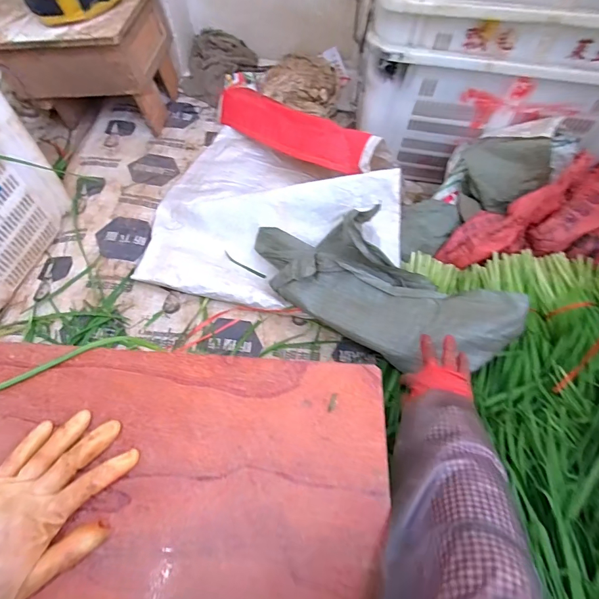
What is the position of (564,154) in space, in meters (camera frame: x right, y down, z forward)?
(0.633, -0.347, 0.928)

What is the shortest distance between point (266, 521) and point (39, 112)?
1.284m

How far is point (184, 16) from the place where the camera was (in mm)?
1226

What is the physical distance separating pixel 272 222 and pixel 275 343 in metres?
0.275

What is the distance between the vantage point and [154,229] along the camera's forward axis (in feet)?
3.099

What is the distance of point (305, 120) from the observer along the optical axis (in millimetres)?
966

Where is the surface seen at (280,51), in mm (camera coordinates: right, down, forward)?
(-65, -860, 1349)

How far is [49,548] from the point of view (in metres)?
0.332

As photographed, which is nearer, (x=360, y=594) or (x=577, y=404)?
(x=360, y=594)

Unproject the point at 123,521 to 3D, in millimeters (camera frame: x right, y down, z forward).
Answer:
(-162, 205, 359)

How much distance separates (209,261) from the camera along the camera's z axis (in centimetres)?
89.9

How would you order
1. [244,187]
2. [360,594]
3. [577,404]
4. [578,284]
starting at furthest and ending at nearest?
[244,187]
[578,284]
[577,404]
[360,594]

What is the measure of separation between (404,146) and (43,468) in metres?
0.996

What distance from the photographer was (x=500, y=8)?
71.5 centimetres

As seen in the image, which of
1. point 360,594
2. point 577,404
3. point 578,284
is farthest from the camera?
point 578,284

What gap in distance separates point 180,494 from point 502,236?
2.578 feet

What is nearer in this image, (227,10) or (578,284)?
(578,284)

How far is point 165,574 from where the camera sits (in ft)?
1.121

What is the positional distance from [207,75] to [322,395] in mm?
1160

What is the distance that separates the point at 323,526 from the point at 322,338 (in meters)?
0.493

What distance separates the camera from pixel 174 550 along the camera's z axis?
1.153ft

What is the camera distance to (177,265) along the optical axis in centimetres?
86.6

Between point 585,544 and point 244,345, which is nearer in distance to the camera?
point 585,544
